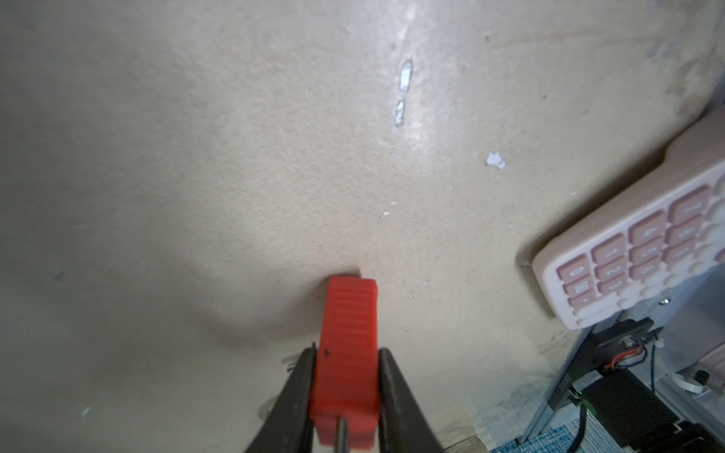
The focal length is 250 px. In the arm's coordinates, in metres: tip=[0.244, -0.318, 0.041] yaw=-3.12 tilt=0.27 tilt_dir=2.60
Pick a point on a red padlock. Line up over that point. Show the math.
Red padlock: at (349, 313)
Where the gripper would land: (345, 365)
Gap right in the picture ≈ 0.004 m
Gap up in the picture ≈ 0.014 m
Picture right, in the arm's axes = (cos(yaw), sin(yaw)) = (cos(-3.12), sin(-3.12)) = (-1.000, -0.022)
Picture up, in the arm's axes = (-sin(yaw), cos(yaw)) = (0.022, -1.000)
Move = gap right * picture right + gap up * picture up = 0.004 * (-1.000, -0.022) + 0.014 * (0.022, -1.000) = (-0.004, -0.014) m
New position = tip + move = (0.244, -0.318) + (-0.004, -0.014) = (0.240, -0.332) m
Length of the move = sqrt((-0.004)^2 + (-0.014)^2) = 0.015 m
Lined up before moving (within 0.02 m)? 0.015 < 0.02, so yes
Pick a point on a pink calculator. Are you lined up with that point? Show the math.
Pink calculator: at (635, 251)
Where the gripper would land: (345, 365)
Gap right in the picture ≈ 0.156 m
Gap up in the picture ≈ 0.009 m
Picture right, in the arm's axes = (cos(yaw), sin(yaw)) = (cos(-3.12), sin(-3.12)) = (-1.000, -0.022)
Picture up, in the arm's axes = (-sin(yaw), cos(yaw)) = (0.022, -1.000)
Move = gap right * picture right + gap up * picture up = 0.156 * (-1.000, -0.022) + 0.009 * (0.022, -1.000) = (-0.156, -0.012) m
New position = tip + move = (0.244, -0.318) + (-0.156, -0.012) = (0.088, -0.330) m
Length of the move = sqrt((-0.156)^2 + (-0.012)^2) = 0.156 m
Lined up (within 0.02 m)? 0.156 >= 0.02, so no
